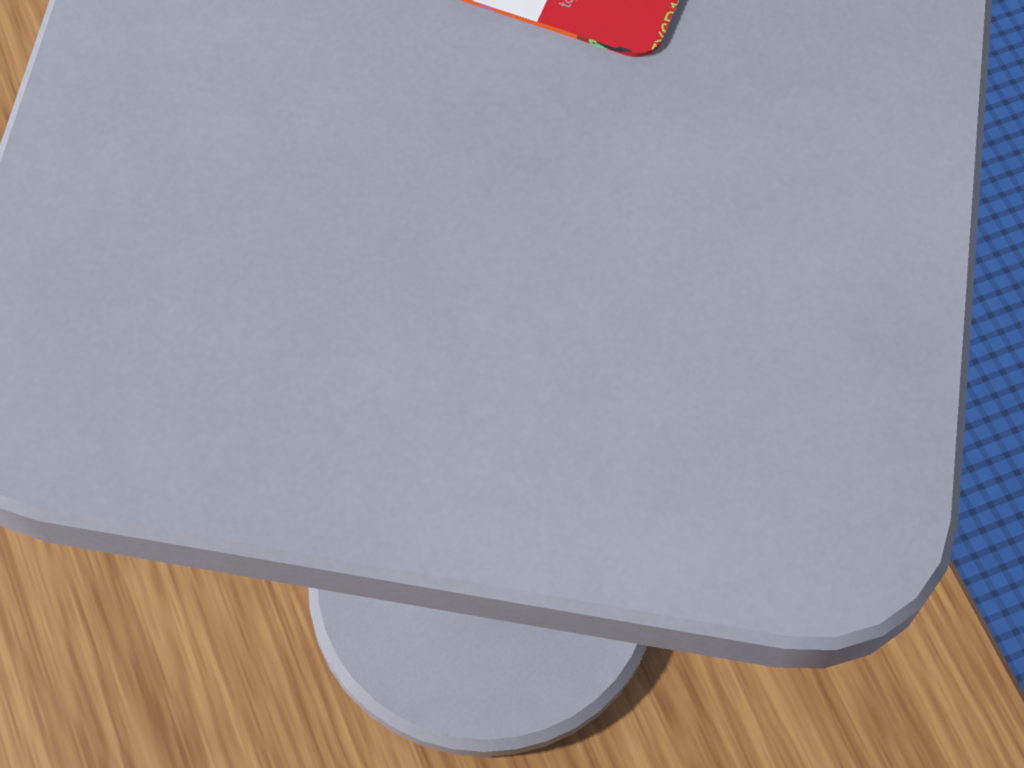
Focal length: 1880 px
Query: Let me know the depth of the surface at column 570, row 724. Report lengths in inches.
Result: About 15.3 in
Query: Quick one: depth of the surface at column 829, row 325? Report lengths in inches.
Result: About 7.9 in
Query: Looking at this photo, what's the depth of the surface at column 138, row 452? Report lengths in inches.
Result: About 7.5 in
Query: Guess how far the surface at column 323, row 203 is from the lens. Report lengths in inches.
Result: About 8.0 in
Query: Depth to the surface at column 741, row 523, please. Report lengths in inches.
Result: About 7.5 in
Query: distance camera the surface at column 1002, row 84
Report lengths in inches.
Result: About 54.7 in
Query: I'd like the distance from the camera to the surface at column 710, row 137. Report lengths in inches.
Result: About 8.3 in
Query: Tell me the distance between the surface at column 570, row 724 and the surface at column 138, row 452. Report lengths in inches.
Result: About 8.5 in
